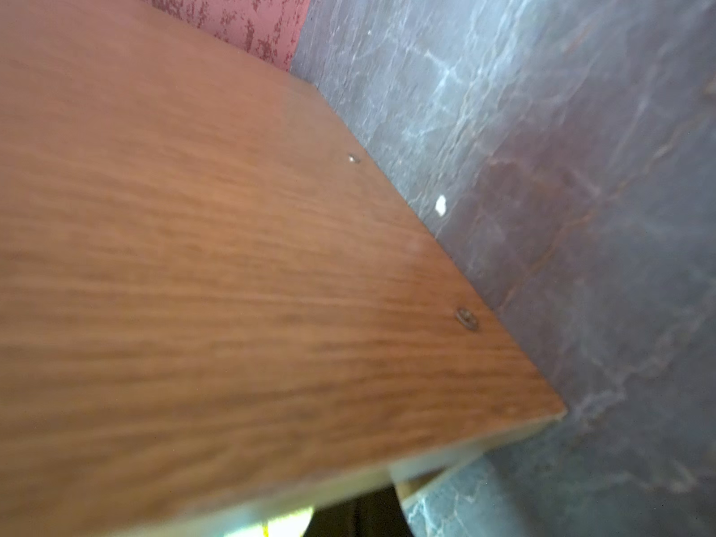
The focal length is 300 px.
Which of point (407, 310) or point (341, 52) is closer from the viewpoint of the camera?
point (407, 310)

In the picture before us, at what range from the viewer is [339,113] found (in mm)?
202

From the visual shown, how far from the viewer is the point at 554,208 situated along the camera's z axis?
0.085 meters

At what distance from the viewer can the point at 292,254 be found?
0.230ft

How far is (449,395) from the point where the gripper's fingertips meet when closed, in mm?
47

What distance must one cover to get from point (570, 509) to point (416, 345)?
55 millimetres

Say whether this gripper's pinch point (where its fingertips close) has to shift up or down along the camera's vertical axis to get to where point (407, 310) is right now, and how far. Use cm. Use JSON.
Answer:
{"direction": "up", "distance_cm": 3.8}

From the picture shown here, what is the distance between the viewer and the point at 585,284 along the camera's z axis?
0.077 meters

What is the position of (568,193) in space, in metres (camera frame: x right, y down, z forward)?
(0.057, -0.019, 0.082)

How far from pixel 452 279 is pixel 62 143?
0.105 metres

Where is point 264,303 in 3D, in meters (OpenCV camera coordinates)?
(-0.017, 0.006, 0.056)

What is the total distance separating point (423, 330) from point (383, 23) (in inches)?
6.81

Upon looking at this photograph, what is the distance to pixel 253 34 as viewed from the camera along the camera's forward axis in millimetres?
309

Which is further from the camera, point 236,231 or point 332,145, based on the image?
point 332,145

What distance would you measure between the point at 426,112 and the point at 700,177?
9.2 centimetres

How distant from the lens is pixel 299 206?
8.8cm

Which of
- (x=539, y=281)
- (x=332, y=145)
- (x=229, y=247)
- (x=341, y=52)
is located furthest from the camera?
(x=341, y=52)

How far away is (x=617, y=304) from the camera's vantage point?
0.071 m

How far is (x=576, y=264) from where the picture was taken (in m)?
0.079

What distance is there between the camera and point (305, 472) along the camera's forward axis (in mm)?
39

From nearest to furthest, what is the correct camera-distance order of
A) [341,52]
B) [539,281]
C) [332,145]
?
[539,281] → [332,145] → [341,52]

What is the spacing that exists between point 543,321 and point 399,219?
5.7 cm

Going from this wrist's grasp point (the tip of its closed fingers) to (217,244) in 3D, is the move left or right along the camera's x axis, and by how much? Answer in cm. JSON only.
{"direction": "left", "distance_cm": 2.6}

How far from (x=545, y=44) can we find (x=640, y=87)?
32 mm

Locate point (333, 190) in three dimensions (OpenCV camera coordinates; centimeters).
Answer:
(-0.9, -2.6, 10.7)

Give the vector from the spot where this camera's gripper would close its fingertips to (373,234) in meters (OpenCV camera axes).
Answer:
(0.008, -0.058, 0.001)
